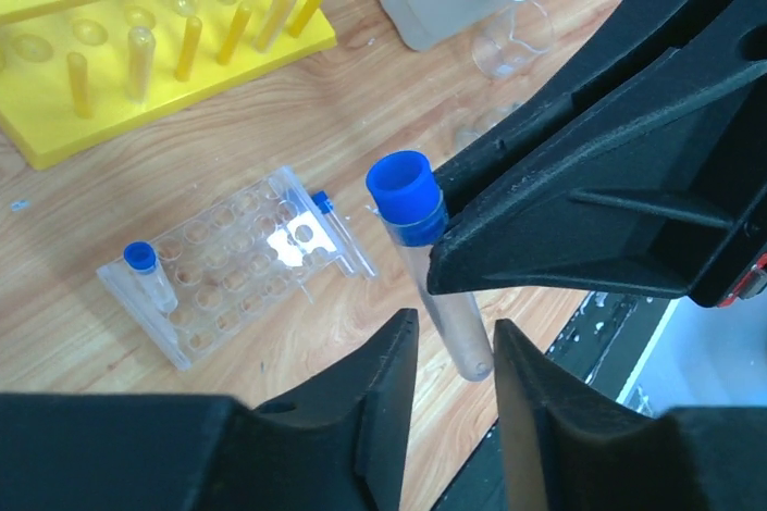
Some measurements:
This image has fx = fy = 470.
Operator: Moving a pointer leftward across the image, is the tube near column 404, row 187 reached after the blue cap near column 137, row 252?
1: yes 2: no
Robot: 2
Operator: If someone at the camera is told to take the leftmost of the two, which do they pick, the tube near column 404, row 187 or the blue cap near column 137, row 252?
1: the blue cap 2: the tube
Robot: 1
